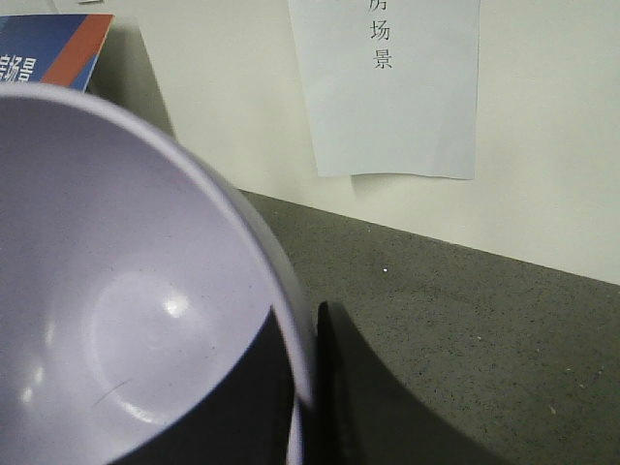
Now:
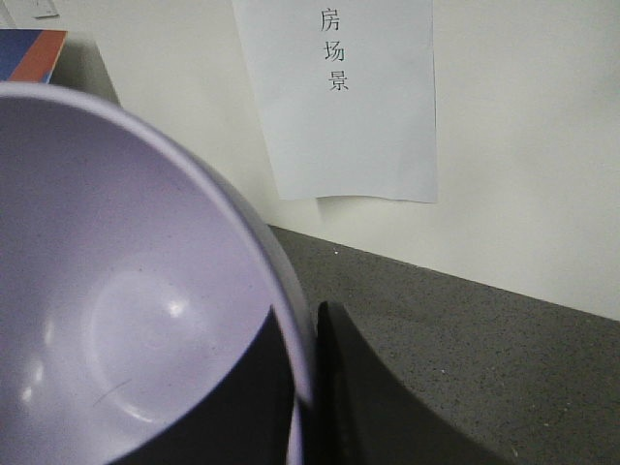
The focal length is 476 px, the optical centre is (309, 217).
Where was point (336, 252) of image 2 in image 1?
[369, 230]
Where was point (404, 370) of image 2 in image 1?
[441, 337]
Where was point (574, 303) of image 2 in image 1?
[607, 276]
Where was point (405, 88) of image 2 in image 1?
[448, 66]
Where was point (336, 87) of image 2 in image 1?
[380, 66]
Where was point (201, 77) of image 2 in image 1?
[243, 59]
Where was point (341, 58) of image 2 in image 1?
[386, 37]
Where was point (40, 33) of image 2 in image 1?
[85, 18]
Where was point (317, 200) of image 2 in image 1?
[352, 177]
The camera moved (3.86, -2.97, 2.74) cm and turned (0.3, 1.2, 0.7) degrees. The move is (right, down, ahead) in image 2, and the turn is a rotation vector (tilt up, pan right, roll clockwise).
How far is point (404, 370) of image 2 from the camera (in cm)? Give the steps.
In image 1: (441, 337)
Lens distortion: small
With the camera's turn undone = (441, 337) rotated by (-0.3, -1.2, -0.7) degrees = (432, 337)
Disparity in y = 337 - 370 = -33 px
Pixels from centre = 337 - 217 = 120 px
Depth = (focal length · move down - pixels from centre · move ahead) / disparity = (476 · (-2.97) - 120 · 2.74) / (-33) = (-1413.72 - 328.8) / (-33) = -1742.52 / (-33) = 52.8 cm
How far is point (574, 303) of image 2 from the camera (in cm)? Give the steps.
In image 1: (607, 276)
Lens distortion: small
With the camera's turn undone = (607, 276) rotated by (-0.3, -1.2, -0.7) degrees = (594, 274)
Disparity in y = 274 - 303 = -29 px
Pixels from centre = 274 - 217 = 57 px
Depth = (focal length · move down - pixels from centre · move ahead) / disparity = (476 · (-2.97) - 57 · 2.74) / (-29) = (-1413.72 - 156.18) / (-29) = -1569.9 / (-29) = 54.1 cm
